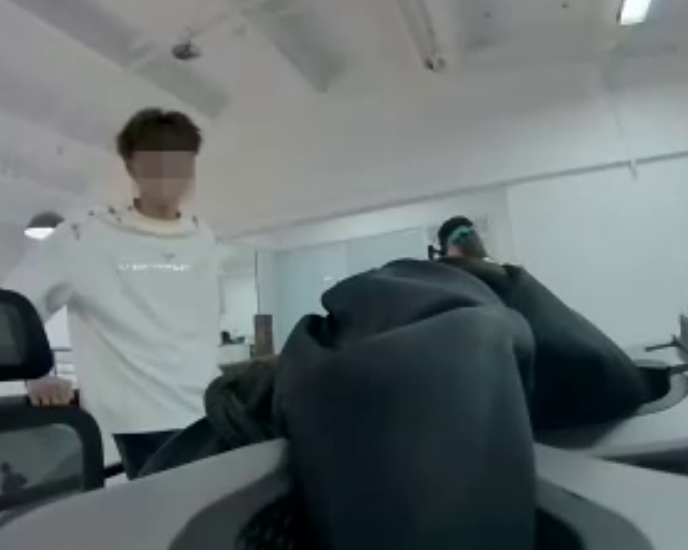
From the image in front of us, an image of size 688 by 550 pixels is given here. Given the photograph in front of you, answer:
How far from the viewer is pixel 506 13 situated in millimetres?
2435

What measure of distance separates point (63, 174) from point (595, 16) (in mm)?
6229

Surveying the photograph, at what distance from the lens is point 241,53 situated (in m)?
3.015

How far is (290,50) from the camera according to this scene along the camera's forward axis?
2.909 m

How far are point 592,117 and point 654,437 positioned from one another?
347.2 centimetres

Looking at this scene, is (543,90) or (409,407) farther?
(543,90)

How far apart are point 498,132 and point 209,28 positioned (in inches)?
97.19

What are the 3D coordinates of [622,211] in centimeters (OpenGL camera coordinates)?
(230.5, 49.1, -256.4)

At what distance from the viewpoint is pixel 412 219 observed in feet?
15.116

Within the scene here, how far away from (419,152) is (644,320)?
8.080ft

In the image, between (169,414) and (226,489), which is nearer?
(226,489)

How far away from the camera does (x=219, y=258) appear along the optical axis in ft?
4.093

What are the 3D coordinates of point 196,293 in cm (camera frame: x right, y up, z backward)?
(-43.8, -5.9, -109.8)

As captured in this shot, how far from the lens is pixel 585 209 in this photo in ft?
8.847

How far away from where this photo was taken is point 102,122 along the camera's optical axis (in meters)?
3.723

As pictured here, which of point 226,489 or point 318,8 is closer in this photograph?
point 226,489

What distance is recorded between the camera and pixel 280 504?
0.081 meters

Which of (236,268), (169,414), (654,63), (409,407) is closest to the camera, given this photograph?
(409,407)

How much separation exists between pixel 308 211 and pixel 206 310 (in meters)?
2.625

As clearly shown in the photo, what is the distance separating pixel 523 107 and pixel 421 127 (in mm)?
932

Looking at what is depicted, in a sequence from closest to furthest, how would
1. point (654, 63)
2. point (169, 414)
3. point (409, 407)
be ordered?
point (409, 407) → point (169, 414) → point (654, 63)

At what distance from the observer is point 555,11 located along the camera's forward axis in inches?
91.40

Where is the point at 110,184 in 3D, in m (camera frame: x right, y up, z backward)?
(-3.177, 1.148, -4.618)
